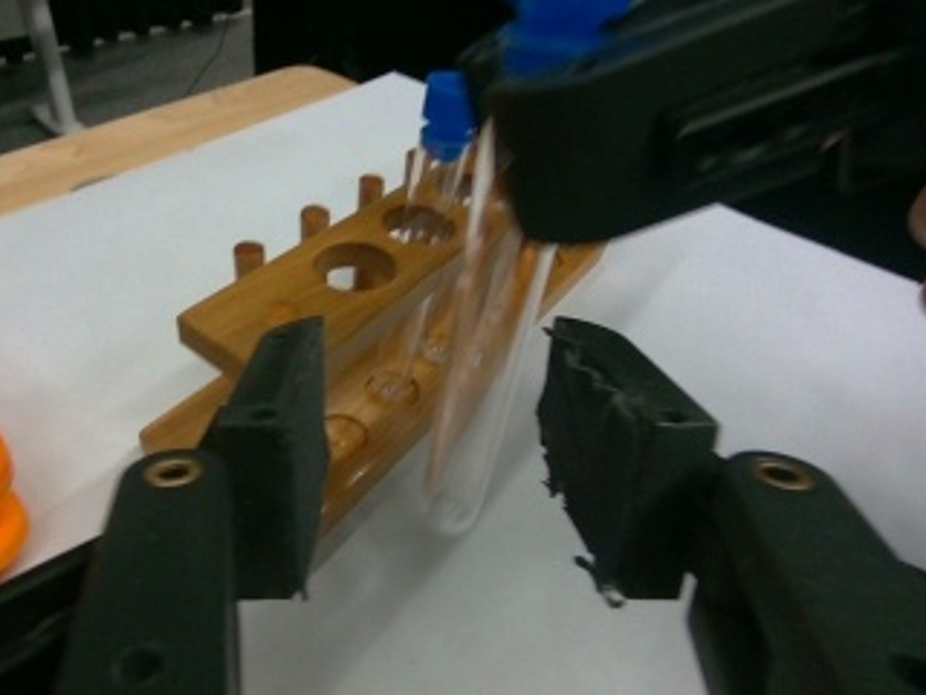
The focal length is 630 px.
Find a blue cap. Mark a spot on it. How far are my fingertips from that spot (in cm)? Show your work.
Where the fingertips would meet: pixel (432, 390), depth ≈ 11.4 cm
Blue cap: pixel (444, 108), depth ≈ 16.5 cm
Forward = object depth − fingertip depth = 16.5 − 11.4 = 5.1 cm
Right of the fingertips ≈ 0.8 cm
Down from the fingertips ≈ -7.1 cm
Straight-line distance = √(forward² + right² + down²) = √(5.1² + 0.8² + (-7.1)²) = 8.8 cm
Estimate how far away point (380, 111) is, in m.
0.446
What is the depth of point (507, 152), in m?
0.082
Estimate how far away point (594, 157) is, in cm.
7.8
